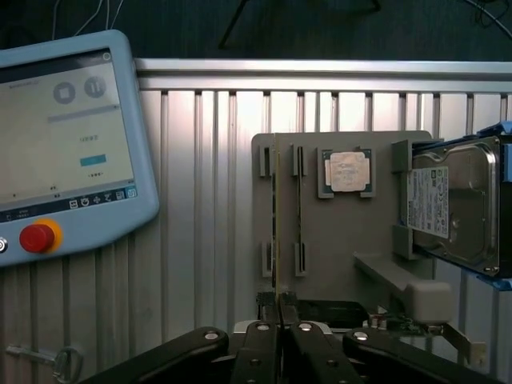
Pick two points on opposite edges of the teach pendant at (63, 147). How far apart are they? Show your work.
Real size ≈ 22.8 cm
Endpoints: (45, 42), (82, 251)
Apparent size = sqrt((82 - 45)^2 + (251 - 42)^2) = 212 px
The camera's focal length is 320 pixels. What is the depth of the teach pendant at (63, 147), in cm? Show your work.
Distance from the camera = focal length * real size / apparent size = 320 * 22.8 / 212 = 34.4 cm
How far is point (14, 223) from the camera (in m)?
0.333
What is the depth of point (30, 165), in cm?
34.0
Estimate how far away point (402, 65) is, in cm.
36.5
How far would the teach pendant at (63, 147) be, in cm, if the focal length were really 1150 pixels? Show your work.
Distance from the camera = focal length * real size / apparent size = 1150 * 22.8 / 212 = 123.7 cm
